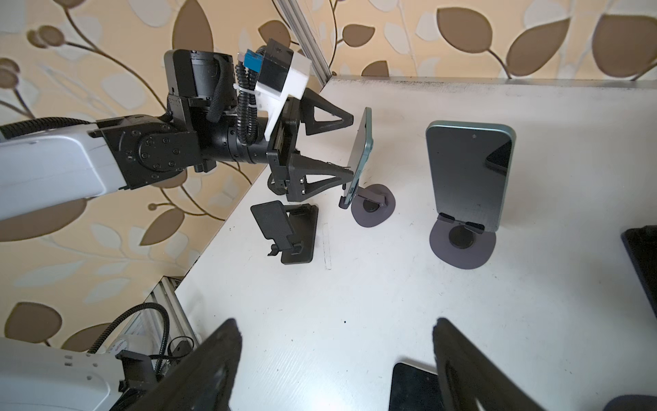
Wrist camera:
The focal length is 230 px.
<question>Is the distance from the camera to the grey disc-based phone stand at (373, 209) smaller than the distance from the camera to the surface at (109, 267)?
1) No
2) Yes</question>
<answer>2) Yes</answer>
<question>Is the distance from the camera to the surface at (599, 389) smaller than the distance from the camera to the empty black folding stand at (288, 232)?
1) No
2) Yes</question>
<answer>2) Yes</answer>
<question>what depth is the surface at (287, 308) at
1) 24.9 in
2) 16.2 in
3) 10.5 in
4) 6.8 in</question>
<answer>2) 16.2 in</answer>
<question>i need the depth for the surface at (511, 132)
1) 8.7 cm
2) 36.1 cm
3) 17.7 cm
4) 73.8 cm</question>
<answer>3) 17.7 cm</answer>
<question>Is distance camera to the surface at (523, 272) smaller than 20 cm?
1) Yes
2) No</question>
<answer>2) No</answer>
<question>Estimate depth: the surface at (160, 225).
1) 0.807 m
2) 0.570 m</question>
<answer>2) 0.570 m</answer>
